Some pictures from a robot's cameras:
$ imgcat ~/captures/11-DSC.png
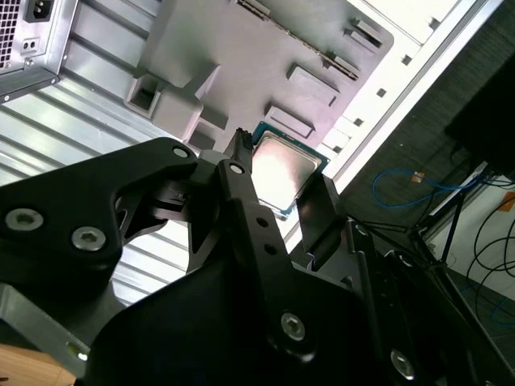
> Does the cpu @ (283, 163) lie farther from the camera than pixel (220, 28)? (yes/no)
No.
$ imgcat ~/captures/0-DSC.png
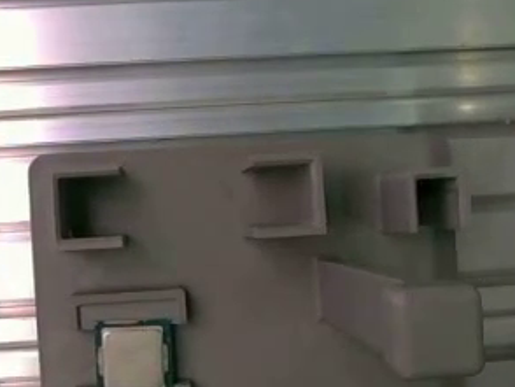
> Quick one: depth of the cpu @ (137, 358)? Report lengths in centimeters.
33.6 cm.
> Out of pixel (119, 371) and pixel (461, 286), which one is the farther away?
Pixel (119, 371).
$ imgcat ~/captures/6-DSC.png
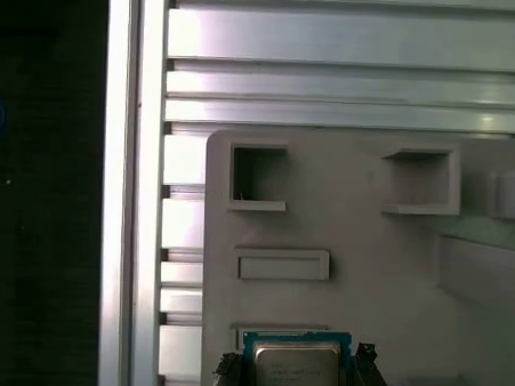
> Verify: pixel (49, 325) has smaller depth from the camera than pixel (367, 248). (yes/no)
No.
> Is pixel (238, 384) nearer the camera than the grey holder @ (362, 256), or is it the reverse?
Pixel (238, 384).
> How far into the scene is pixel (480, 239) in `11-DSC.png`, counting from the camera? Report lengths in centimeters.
134.9 cm.
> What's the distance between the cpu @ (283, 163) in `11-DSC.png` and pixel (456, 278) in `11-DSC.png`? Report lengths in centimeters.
164.4 cm.
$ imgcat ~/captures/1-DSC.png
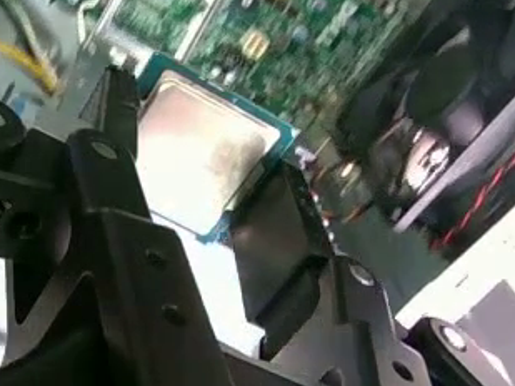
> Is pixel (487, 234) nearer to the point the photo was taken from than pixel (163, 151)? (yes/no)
No.
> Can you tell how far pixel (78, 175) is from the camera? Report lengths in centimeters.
10.1 cm.
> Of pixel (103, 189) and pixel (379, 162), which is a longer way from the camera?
Pixel (379, 162).
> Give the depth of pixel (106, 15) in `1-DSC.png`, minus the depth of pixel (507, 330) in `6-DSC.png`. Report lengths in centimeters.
5.3 cm.
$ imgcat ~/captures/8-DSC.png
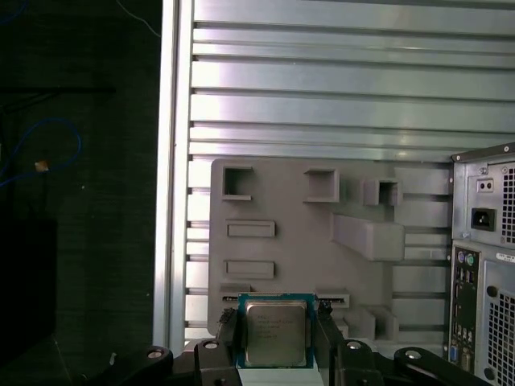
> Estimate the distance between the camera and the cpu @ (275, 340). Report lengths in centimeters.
14.5 cm.
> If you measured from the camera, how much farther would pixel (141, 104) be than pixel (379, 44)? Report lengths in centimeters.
83.2 cm.
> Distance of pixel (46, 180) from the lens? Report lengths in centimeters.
121.8 cm.
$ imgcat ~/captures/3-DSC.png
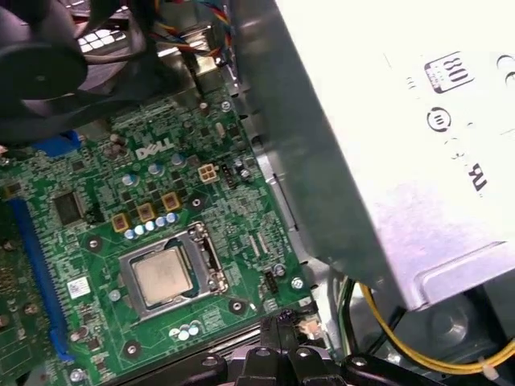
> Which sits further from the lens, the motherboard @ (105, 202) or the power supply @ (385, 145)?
The motherboard.
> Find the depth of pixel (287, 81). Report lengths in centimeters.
10.2 cm.
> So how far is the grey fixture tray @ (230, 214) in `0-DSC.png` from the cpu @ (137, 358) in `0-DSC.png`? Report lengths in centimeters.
8.6 cm.
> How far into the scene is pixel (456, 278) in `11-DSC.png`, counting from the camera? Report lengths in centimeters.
147.0 cm.
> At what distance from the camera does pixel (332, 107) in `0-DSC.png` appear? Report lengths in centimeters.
37.5 cm.
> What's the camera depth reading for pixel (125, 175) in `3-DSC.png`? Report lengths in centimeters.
21.4 cm.
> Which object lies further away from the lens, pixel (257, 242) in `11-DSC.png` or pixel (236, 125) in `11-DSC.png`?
Pixel (236, 125) in `11-DSC.png`.
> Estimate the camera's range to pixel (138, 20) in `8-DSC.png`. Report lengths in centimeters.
121.2 cm.
